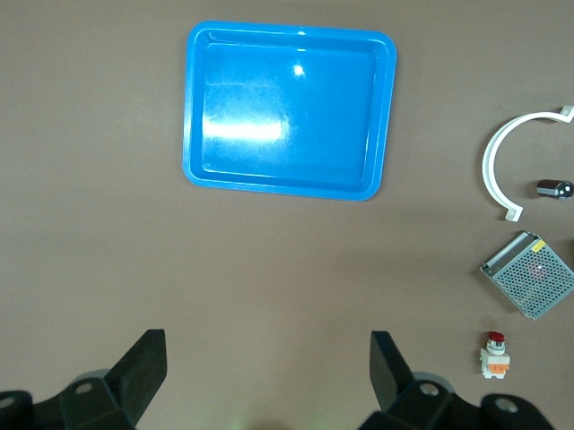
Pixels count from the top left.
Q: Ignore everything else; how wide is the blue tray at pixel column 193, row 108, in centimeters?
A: ~33.4cm
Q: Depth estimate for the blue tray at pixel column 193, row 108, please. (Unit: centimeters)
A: ~57.7cm
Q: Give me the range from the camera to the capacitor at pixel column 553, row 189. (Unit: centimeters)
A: ~54.3cm
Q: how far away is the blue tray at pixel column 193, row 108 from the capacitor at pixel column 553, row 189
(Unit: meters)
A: ~0.594m
